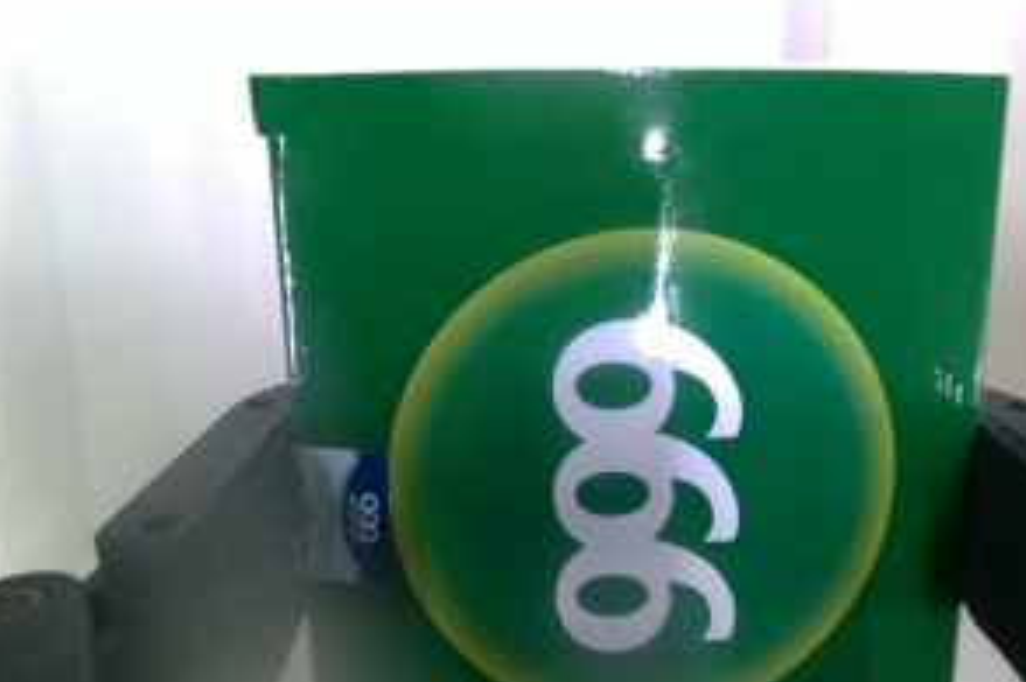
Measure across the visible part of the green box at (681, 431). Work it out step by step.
Physical size ≈ 7.3 cm
Edges: (299, 431), (975, 431)
Size in the image = 975 − 299 = 676 px
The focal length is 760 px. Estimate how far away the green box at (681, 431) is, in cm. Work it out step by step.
Distance from the camera = focal length × physical size / size in the image = 760 × 7.3 / 676 = 8.2 cm
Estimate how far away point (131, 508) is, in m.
0.069
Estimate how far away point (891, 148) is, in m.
0.075
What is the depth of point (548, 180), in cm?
7.5
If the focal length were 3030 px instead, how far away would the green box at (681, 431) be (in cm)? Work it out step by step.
Distance from the camera = focal length × physical size / size in the image = 3030 × 7.3 / 676 = 32.7 cm
